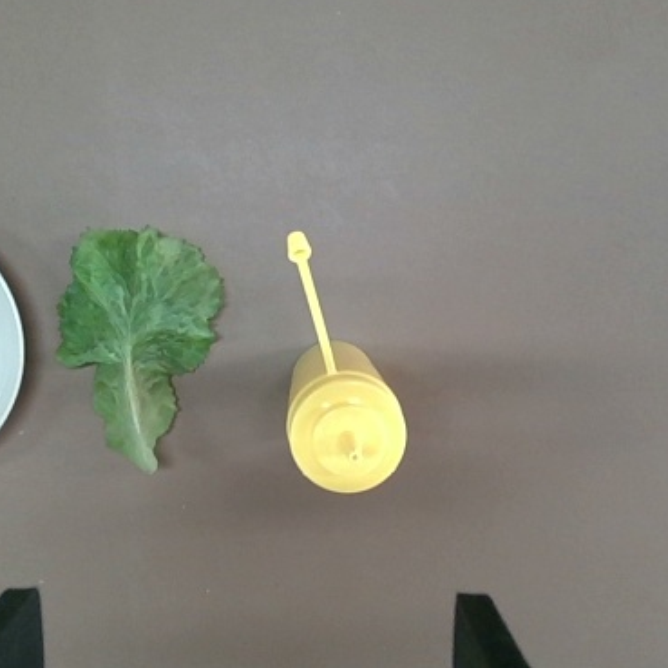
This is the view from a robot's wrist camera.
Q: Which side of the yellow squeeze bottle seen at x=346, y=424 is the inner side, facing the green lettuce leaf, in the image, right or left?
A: left
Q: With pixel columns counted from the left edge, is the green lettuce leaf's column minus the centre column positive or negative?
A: negative
